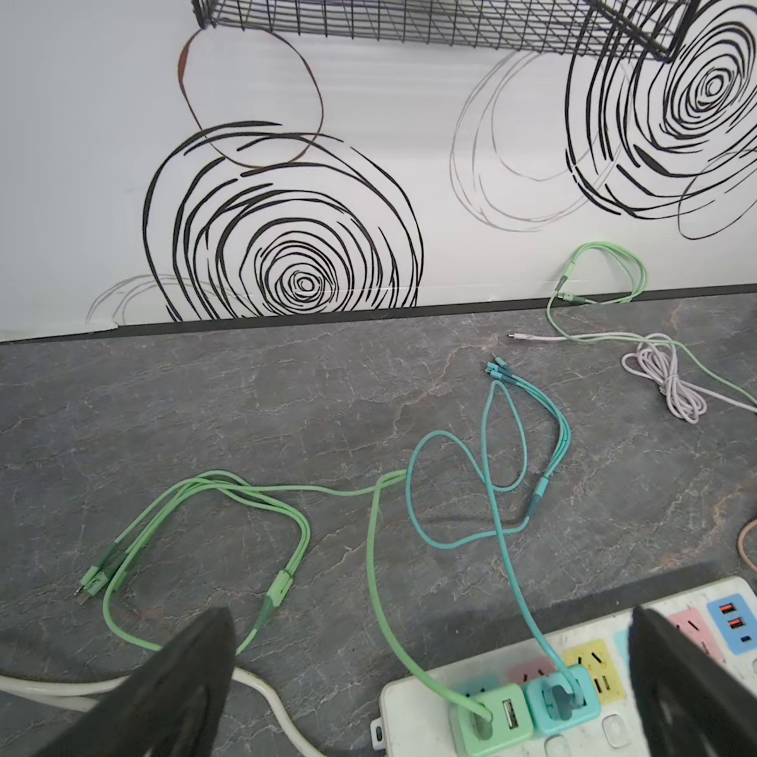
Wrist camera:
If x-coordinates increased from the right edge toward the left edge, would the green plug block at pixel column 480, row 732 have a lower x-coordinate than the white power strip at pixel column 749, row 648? no
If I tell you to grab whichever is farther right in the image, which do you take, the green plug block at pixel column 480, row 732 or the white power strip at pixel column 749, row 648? the white power strip
